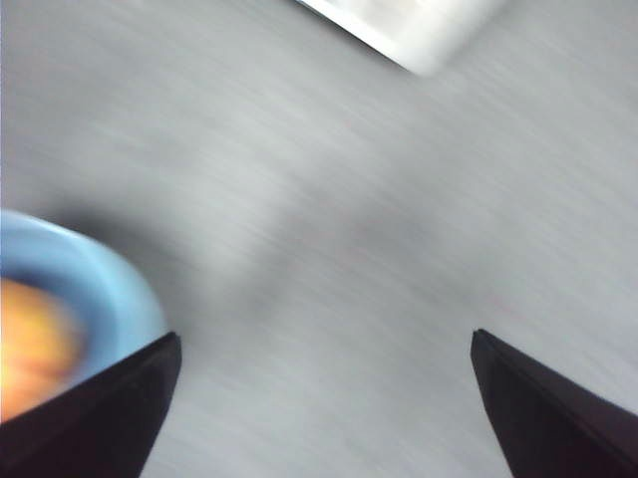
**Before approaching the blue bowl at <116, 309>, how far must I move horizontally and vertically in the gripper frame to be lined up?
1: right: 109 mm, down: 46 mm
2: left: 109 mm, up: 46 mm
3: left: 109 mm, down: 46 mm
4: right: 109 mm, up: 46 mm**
3

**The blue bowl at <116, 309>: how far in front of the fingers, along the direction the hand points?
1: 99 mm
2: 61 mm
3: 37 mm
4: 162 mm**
1

